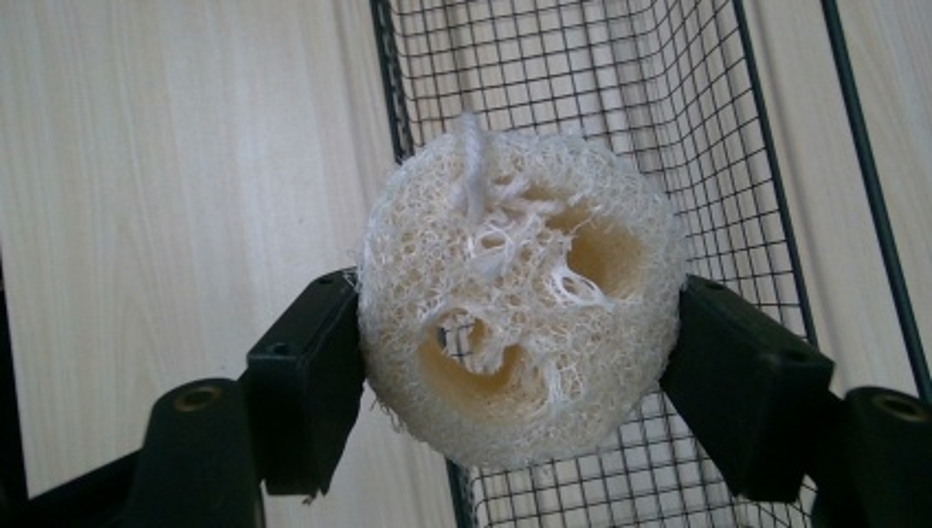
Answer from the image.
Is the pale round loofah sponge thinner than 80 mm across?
Yes

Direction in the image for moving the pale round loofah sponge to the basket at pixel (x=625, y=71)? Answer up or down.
Up

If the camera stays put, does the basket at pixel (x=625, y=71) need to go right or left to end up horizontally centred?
Left

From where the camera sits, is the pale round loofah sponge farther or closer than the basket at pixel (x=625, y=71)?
Closer

